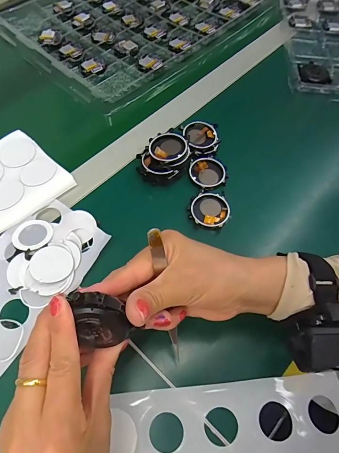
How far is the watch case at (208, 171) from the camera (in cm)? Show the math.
Endpoints: (188, 174), (226, 174)
Real size ~ 4.8 cm
Size in the image = 226 - 188 = 38 px
Focal length ~ 300 px
Distance = focal length * real size / size in the image = 300 * 4.8 / 38 = 37.9 cm
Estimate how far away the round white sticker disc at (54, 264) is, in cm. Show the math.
Endpoints: (28, 264), (74, 264)
Real size ~ 4.6 cm
Size in the image = 74 - 28 = 46 px
Distance = focal length * real size / size in the image = 300 * 4.6 / 46 = 30.0 cm
